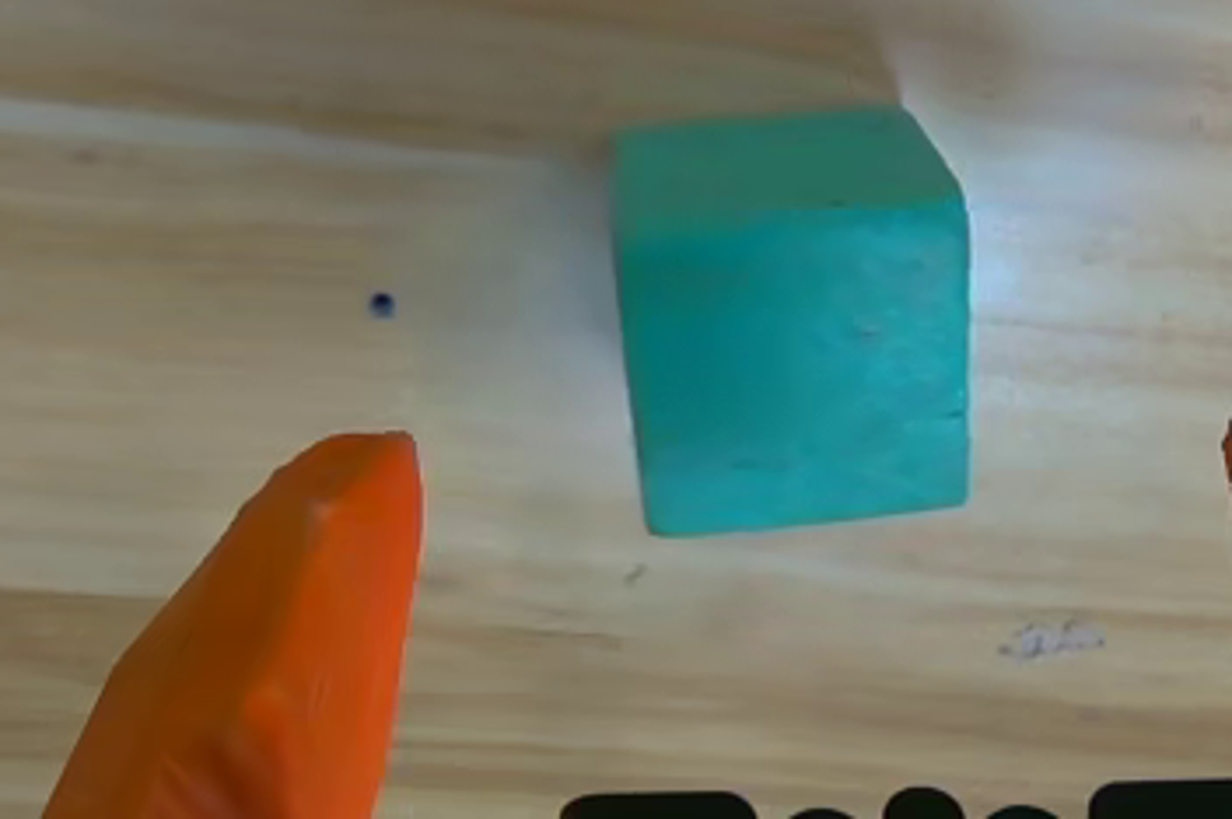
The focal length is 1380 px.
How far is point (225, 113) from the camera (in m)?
0.182
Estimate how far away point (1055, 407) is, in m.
0.212
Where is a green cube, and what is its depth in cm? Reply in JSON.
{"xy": [792, 246], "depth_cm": 15.4}
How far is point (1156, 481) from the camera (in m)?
0.220
